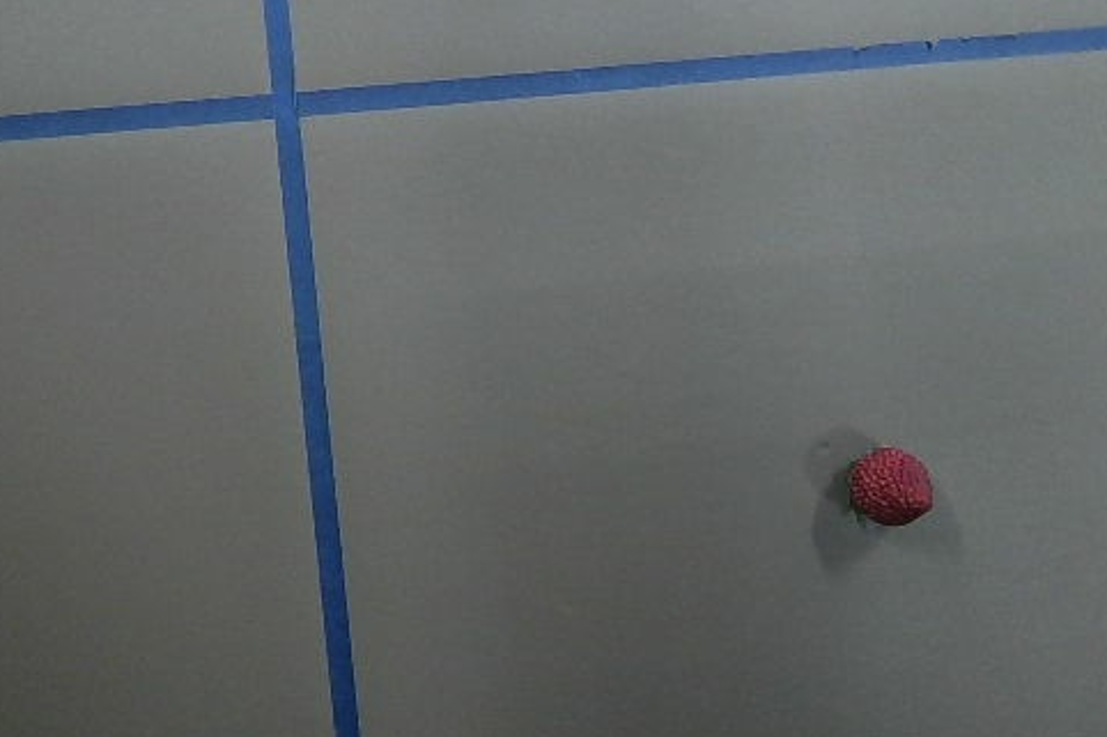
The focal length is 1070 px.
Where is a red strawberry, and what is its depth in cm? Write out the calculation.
Position in the image: (889, 478)
Opposite edges: (891, 448), (891, 524)
Apparent size = 524 - 448 = 76 px
Real size ≈ 2.9 cm
Depth = focal length * real size / apparent size = 1070 * 2.9 / 76 = 40.8 cm
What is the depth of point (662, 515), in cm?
43.6
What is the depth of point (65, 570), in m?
0.42
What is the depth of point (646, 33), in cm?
43.6
